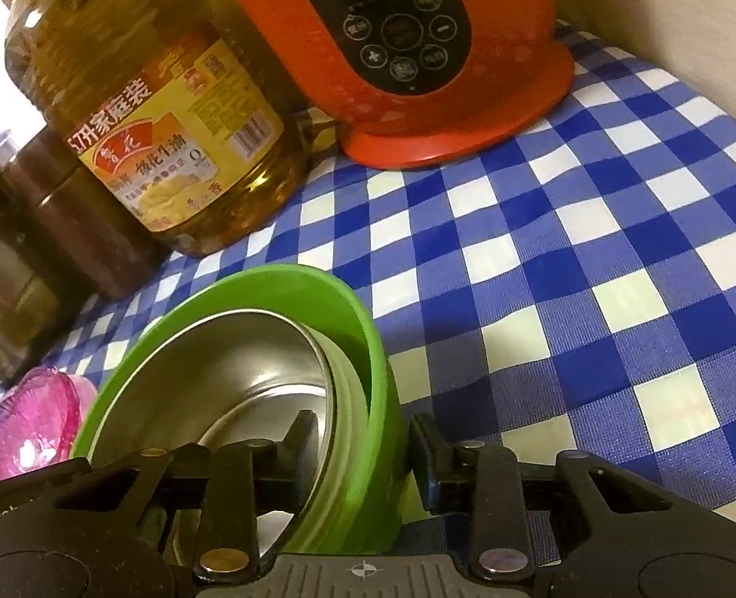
Depth reading at the large oil bottle near (161,123), in meters? A rough figure will do. Answer: 0.30
Depth estimate for the checked cloth near (618,283), please. Answer in meters. A rough figure will do. Answer: 0.19
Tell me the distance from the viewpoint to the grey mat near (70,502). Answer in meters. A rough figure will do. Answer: Not visible
Can you tell how far the spot at (731,447) is from the camera, in meters? A rough figure will do. Answer: 0.12
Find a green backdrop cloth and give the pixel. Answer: Not in frame
